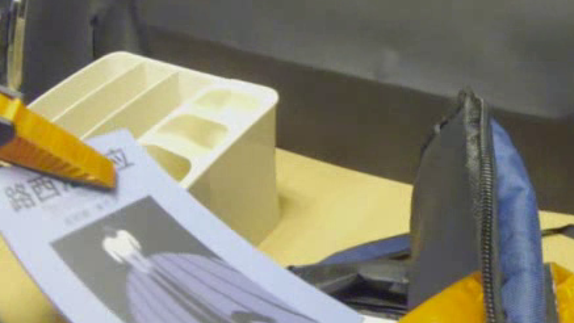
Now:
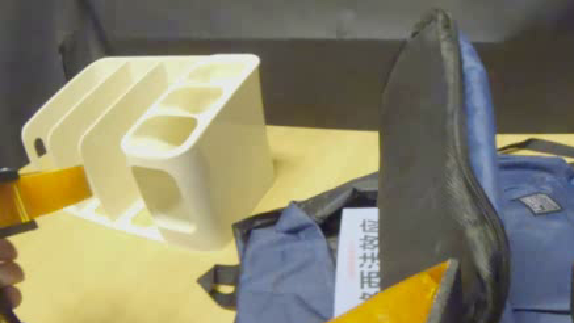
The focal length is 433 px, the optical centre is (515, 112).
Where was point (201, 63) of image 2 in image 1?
[217, 86]
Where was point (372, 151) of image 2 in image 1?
[399, 212]
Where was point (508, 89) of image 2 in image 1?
[561, 168]
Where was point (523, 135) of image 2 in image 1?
[565, 218]
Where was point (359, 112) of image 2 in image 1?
[389, 160]
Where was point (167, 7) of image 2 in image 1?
[204, 4]
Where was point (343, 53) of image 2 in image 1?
[380, 95]
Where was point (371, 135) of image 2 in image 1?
[400, 190]
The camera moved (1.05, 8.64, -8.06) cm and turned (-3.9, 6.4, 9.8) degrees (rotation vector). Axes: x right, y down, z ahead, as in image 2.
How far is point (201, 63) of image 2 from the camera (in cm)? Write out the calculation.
Match in image 1: (217, 86)
Lens distortion: too large to triangulate
Depth by eye ≈ 49.3 cm
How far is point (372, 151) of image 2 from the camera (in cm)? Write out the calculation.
Match in image 1: (399, 212)
Lens distortion: too large to triangulate
Depth by eye ≈ 67.3 cm
